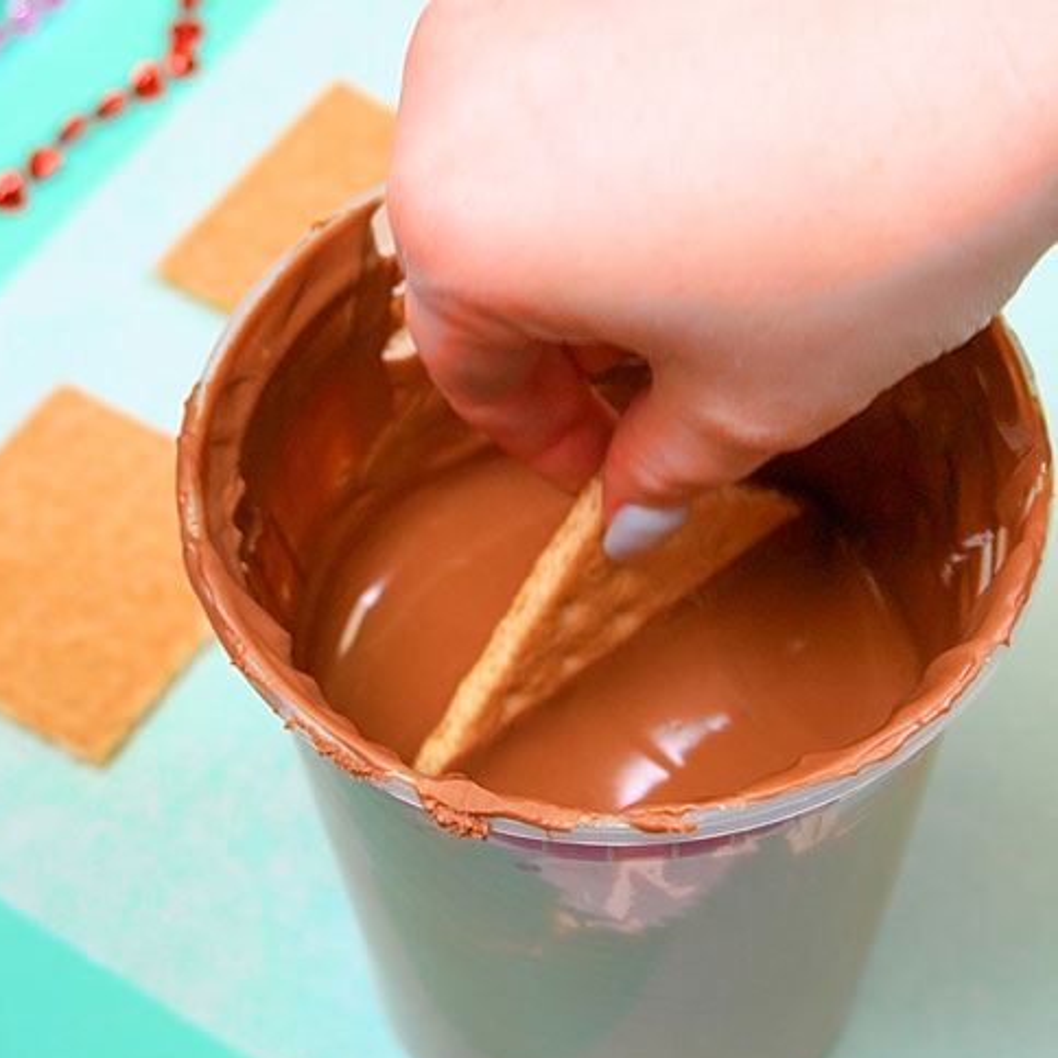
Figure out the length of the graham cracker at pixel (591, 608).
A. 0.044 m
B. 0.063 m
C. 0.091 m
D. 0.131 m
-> B
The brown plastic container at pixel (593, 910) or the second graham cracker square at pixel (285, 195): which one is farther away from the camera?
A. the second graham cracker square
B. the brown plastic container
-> A
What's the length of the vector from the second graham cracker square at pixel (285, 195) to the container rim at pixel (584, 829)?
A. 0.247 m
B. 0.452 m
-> A
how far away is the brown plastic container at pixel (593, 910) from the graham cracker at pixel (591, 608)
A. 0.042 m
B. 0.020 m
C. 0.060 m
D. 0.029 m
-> C
